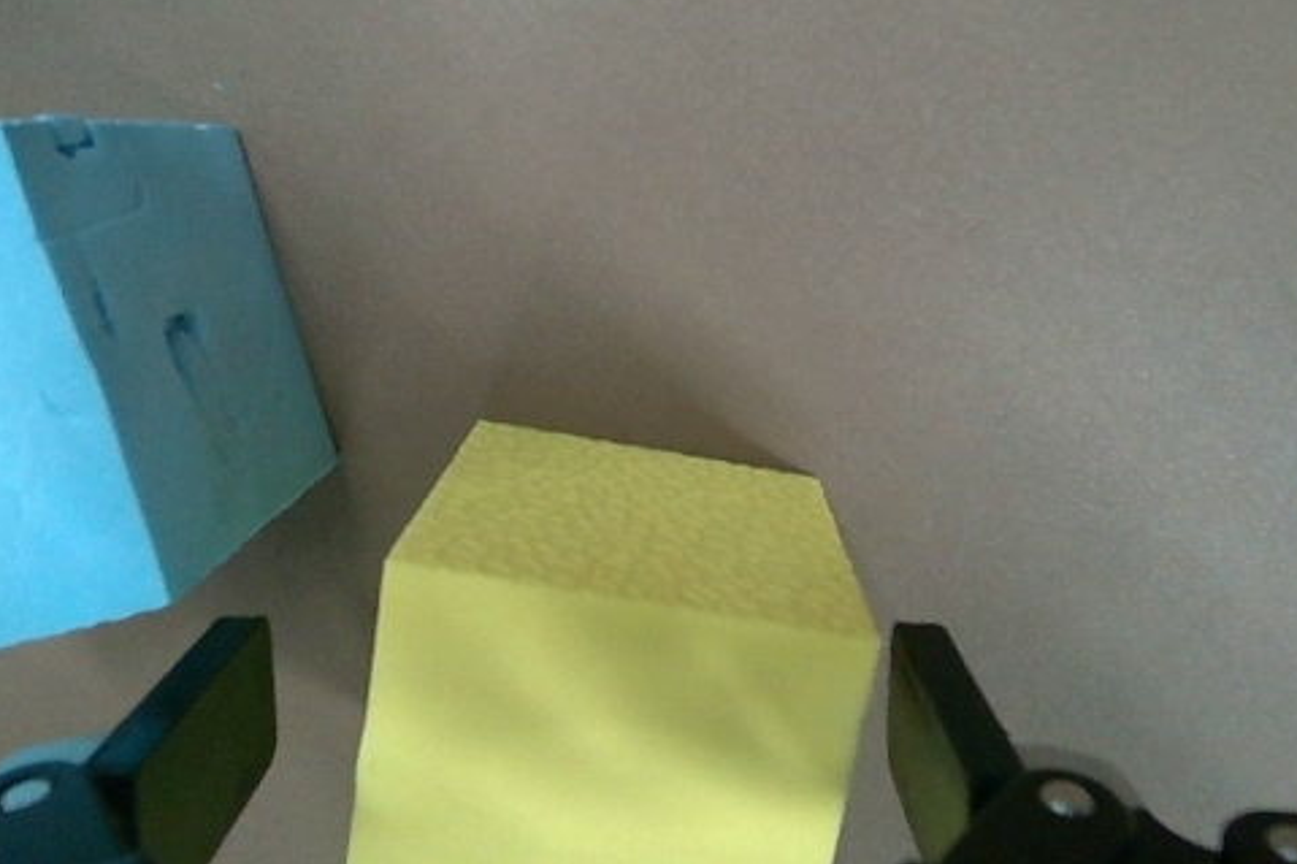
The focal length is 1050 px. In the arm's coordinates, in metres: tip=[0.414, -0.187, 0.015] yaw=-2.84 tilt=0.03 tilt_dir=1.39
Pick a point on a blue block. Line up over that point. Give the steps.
Blue block: pixel (47, 404)
Spot straight below the gripper: (581, 690)
Offset right in the picture ~ -0.059 m
Offset up in the picture ~ 0.055 m
Picture right, in the arm's axes = (cos(yaw), sin(yaw)) = (cos(-2.84), sin(-2.84)) = (-0.955, -0.297)
Picture up, in the arm's axes = (-sin(yaw), cos(yaw)) = (0.297, -0.955)
Move = offset right * picture right + offset up * picture up = -0.059 * (-0.955, -0.297) + 0.055 * (0.297, -0.955) = (0.073, -0.035) m
Goal = tip + move = (0.414, -0.187) + (0.073, -0.035) = (0.487, -0.222) m
Distance to move = sqrt(0.073**2 + (-0.035)**2) = 0.081 m
Already lined up (within 0.02 m)? 0.081 >= 0.02, so no
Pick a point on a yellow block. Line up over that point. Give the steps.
Yellow block: pixel (629, 645)
Spot straight below the gripper: (581, 690)
Offset right in the picture ~ 0.009 m
Offset up in the picture ~ 0.026 m
Picture right, in the arm's axes = (cos(yaw), sin(yaw)) = (cos(-2.84), sin(-2.84)) = (-0.955, -0.297)
Picture up, in the arm's axes = (-sin(yaw), cos(yaw)) = (0.297, -0.955)
Move = offset right * picture right + offset up * picture up = 0.009 * (-0.955, -0.297) + 0.026 * (0.297, -0.955) = (-0.001, -0.028) m
Goal = tip + move = (0.414, -0.187) + (-0.001, -0.028) = (0.413, -0.215) m
Distance to move = sqrt((-0.001)**2 + (-0.028)**2) = 0.028 m
Already lined up (within 0.02 m)? 0.028 >= 0.02, so no
